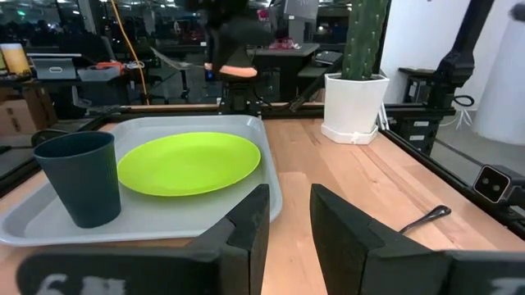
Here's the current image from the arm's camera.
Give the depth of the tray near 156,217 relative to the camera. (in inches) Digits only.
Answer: 13.9
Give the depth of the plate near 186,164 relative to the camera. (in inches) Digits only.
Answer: 19.2
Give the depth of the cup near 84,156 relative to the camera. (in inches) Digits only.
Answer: 11.5
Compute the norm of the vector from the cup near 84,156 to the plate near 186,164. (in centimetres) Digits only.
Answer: 20.5
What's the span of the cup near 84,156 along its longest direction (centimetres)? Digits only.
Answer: 11.9
